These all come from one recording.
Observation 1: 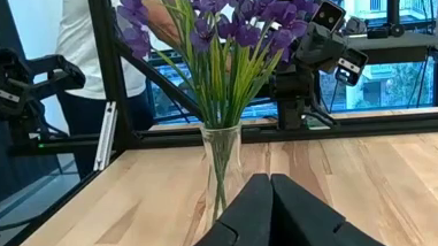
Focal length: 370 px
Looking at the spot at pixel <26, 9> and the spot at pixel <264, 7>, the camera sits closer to the spot at pixel <264, 7>.
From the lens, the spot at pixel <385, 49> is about 104 cm away.
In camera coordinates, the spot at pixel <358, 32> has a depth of 132 cm.
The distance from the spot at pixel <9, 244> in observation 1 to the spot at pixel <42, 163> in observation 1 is 287 cm.
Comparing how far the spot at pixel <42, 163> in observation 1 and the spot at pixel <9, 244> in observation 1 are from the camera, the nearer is the spot at pixel <9, 244> in observation 1.
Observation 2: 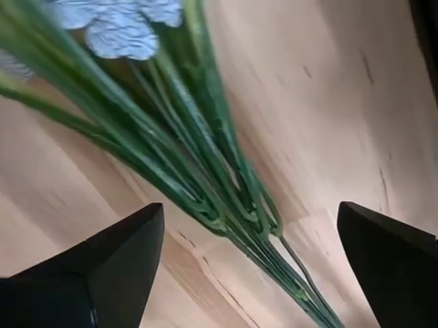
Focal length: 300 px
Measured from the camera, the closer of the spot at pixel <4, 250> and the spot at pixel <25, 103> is the spot at pixel <25, 103>.
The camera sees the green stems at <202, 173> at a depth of 13 cm.
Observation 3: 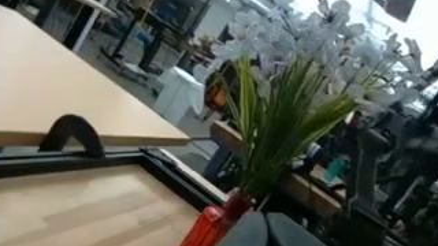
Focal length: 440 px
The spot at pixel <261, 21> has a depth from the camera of 42 cm.
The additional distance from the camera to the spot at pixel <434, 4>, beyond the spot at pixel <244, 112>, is 416 cm.
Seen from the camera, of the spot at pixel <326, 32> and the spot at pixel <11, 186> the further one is the spot at pixel <11, 186>.
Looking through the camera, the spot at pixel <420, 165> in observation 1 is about 58 cm away.
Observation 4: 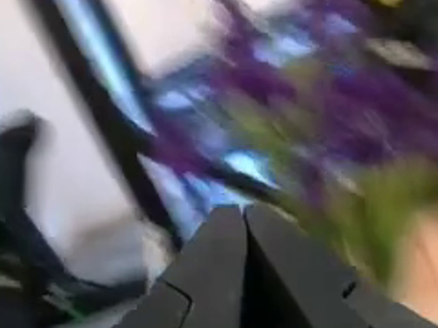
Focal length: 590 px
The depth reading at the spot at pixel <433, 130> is 34 cm.
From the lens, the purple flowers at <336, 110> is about 34 cm away.
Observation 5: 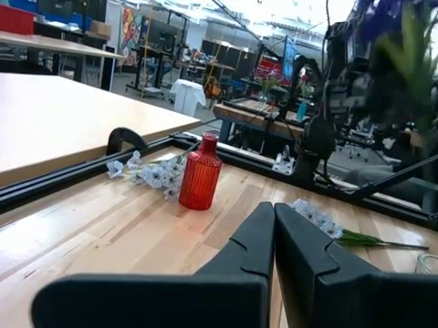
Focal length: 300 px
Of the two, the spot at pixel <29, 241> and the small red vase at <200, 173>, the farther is the small red vase at <200, 173>.
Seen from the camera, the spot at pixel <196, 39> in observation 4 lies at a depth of 309 cm.
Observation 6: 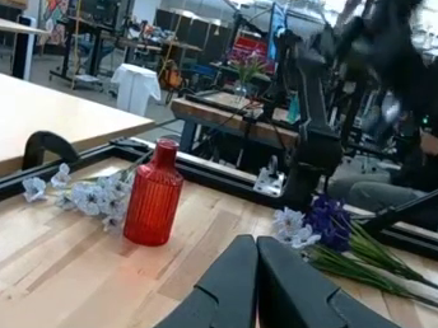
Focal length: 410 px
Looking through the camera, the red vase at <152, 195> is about 49 cm away.
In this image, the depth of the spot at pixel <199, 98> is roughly 199 cm.
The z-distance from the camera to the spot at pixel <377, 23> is 59 cm.
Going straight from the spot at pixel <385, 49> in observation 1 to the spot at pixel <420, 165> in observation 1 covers 56 cm.
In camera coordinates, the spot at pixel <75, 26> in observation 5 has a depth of 416 cm.
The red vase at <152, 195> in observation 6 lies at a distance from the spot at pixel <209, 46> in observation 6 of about 516 cm.
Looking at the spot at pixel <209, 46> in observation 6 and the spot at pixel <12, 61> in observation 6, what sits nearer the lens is the spot at pixel <12, 61> in observation 6.
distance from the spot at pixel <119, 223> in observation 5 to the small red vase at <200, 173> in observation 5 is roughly 14 cm
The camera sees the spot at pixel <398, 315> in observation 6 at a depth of 50 cm.
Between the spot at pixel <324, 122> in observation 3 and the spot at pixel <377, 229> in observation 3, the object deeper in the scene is the spot at pixel <377, 229> in observation 3.
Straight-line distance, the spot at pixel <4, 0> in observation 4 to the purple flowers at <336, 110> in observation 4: 309 cm.
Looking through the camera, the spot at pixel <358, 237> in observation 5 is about 53 cm away.
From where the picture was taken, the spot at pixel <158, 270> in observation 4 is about 81 cm away.
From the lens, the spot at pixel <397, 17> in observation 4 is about 54 cm away.
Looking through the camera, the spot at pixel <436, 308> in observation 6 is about 54 cm away.
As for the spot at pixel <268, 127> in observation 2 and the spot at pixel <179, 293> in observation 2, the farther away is the spot at pixel <179, 293> in observation 2.
